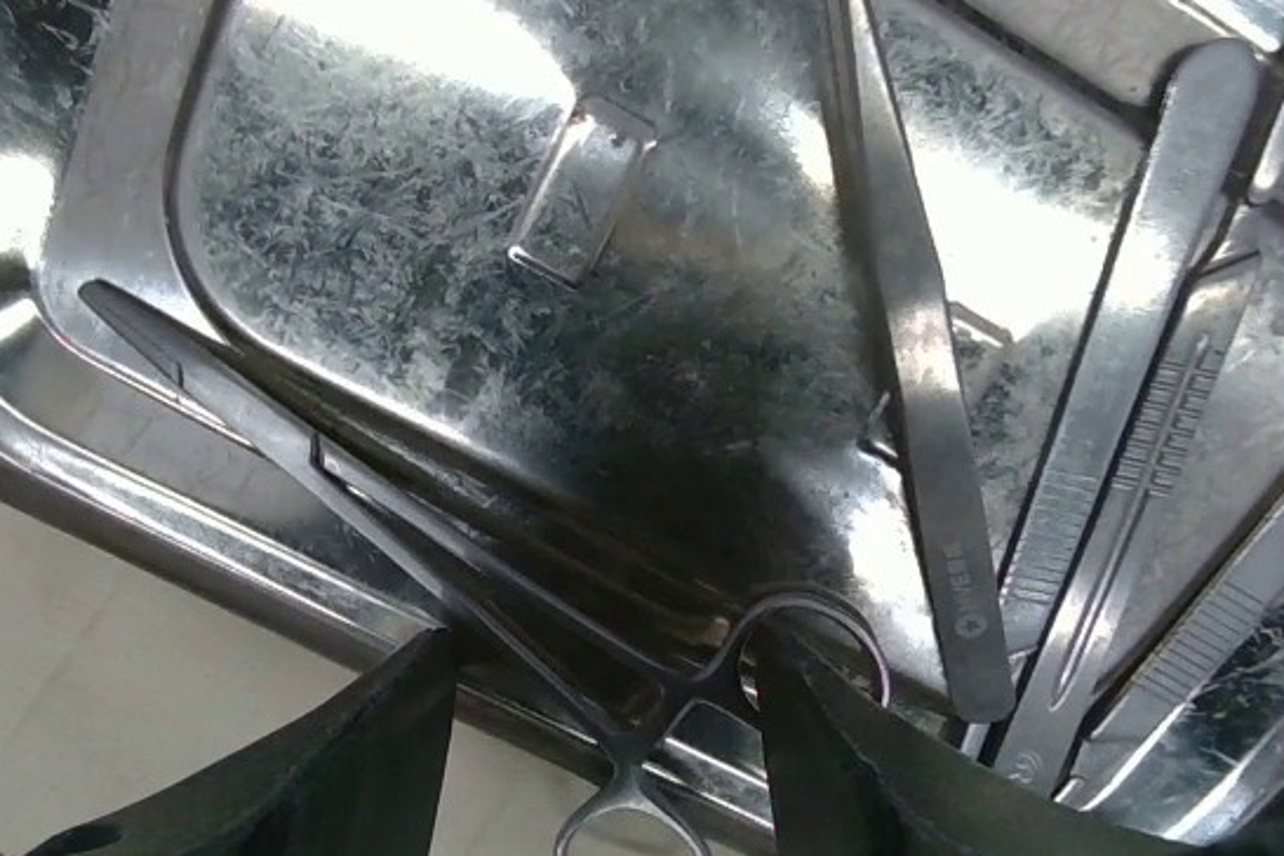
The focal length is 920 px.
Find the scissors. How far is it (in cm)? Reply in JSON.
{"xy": [462, 574], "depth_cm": 15.0}
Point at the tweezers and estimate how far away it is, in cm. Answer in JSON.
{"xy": [885, 222], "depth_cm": 13.0}
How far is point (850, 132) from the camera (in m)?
0.127
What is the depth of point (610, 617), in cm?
15.2
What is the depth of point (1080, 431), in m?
0.138
